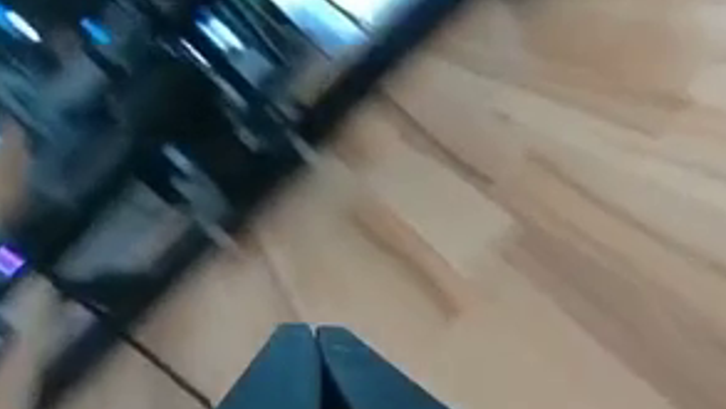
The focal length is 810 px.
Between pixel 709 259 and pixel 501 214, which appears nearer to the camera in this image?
pixel 709 259

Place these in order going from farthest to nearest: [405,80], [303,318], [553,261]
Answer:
[405,80] > [303,318] > [553,261]

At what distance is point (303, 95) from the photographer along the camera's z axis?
0.728m

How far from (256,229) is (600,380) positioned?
0.373m

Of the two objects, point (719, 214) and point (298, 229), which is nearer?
point (719, 214)

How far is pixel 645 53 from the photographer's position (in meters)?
0.459

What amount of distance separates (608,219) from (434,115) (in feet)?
0.690

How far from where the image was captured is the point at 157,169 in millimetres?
713

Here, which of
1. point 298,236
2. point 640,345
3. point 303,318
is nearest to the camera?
point 640,345

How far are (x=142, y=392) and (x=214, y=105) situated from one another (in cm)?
26.0

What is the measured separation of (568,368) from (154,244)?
48.6cm

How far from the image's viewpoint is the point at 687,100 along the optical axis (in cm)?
40.9

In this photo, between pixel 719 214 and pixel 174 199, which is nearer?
pixel 719 214

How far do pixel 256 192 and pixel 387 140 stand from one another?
15.8 cm

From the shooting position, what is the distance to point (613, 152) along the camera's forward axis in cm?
41.6

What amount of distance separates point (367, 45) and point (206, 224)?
21.5 centimetres

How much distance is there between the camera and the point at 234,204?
28.06 inches

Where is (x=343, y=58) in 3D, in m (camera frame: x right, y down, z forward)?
(-0.021, -0.133, 0.739)

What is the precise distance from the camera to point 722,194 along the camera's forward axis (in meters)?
0.352

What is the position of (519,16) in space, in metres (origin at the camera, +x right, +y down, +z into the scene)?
(0.109, -0.134, 0.598)

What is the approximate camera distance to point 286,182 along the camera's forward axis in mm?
680

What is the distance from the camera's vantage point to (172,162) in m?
0.704

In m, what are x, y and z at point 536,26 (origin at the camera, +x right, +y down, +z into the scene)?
(0.115, -0.120, 0.567)
